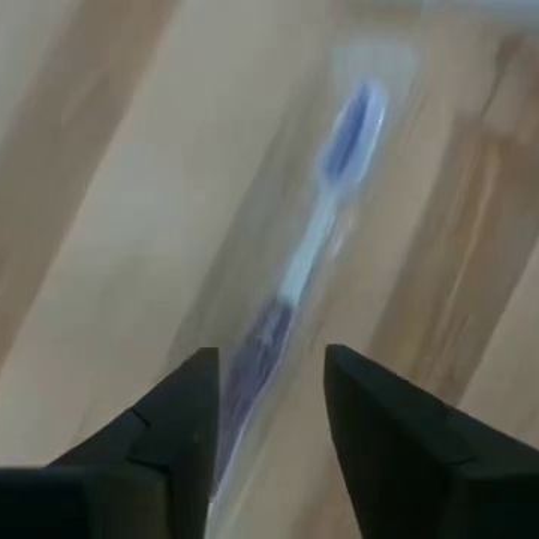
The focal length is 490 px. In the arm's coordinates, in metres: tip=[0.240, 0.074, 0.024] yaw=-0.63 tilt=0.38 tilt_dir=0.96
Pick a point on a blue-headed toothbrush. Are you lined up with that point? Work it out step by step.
Blue-headed toothbrush: pixel (312, 255)
Where the gripper would land: (266, 341)
Gap right in the picture ≈ 0.013 m
Gap up in the picture ≈ 0.026 m
Picture right, in the arm's axes = (cos(yaw), sin(yaw)) = (cos(-0.63), sin(-0.63)) = (0.808, -0.589)
Picture up, in the arm's axes = (-sin(yaw), cos(yaw)) = (0.589, 0.808)
Move = gap right × picture right + gap up × picture up = 0.013 × (0.808, -0.589) + 0.026 × (0.589, 0.808) = (0.026, 0.013) m
Goal = tip + move = (0.240, 0.074) + (0.026, 0.013) = (0.266, 0.087) m
Length of the move = √(0.026² + 0.013²) = 0.029 m
Lined up (within 0.02 m)? 0.029 ≥ 0.02, so no
